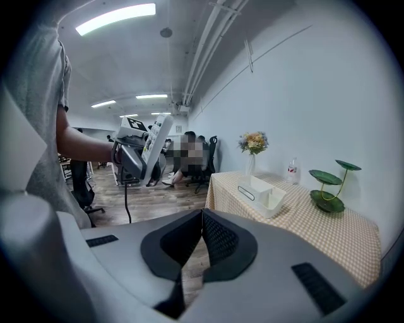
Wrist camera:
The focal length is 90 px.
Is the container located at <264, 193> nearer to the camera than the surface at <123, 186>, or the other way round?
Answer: container located at <264, 193>
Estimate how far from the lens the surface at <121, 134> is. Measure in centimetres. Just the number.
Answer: 17.7
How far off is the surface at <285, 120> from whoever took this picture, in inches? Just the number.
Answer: 26.3
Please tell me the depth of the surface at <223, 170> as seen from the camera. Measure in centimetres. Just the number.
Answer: 198.1
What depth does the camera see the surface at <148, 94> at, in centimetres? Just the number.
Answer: 303.7
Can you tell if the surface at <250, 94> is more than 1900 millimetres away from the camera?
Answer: No
